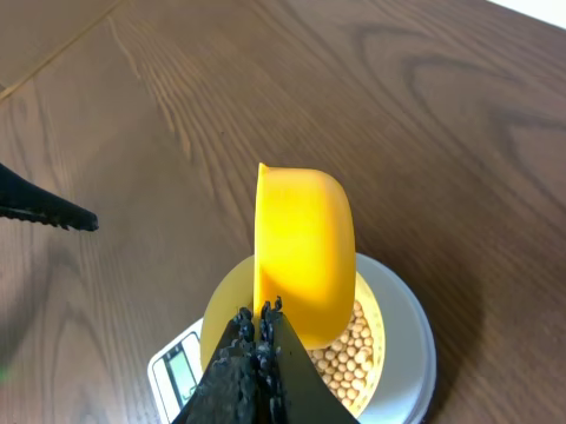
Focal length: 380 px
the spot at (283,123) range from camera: 43.5 centimetres
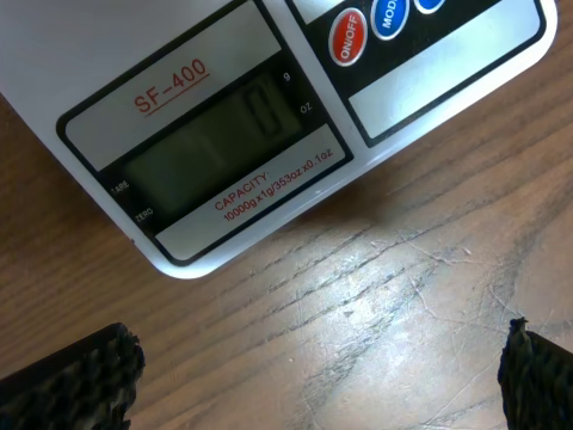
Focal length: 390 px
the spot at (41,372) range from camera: 7.2 centimetres
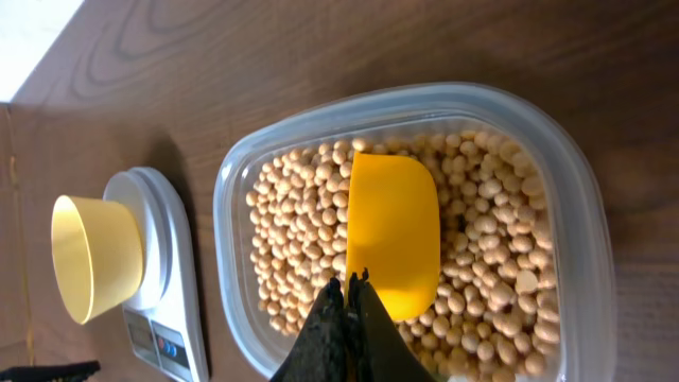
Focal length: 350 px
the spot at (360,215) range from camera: 11.2 centimetres
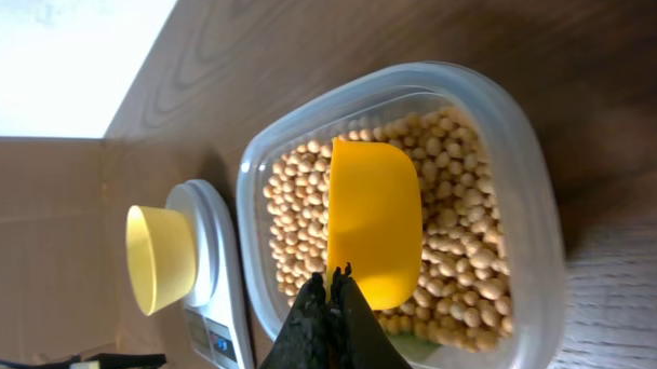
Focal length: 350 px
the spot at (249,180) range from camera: 20.5 centimetres
